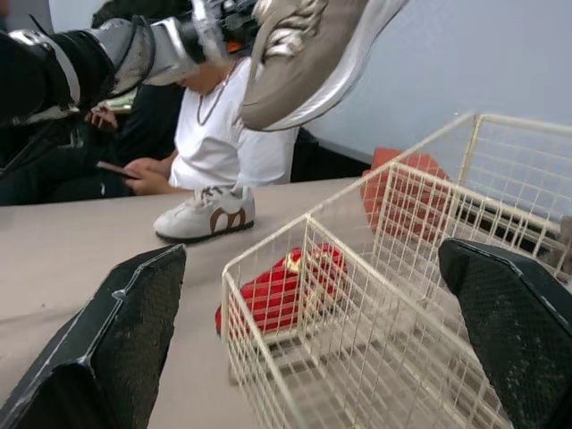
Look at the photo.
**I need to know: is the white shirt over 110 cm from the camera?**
No.

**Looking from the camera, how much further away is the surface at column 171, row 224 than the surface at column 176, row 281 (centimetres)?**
39.3

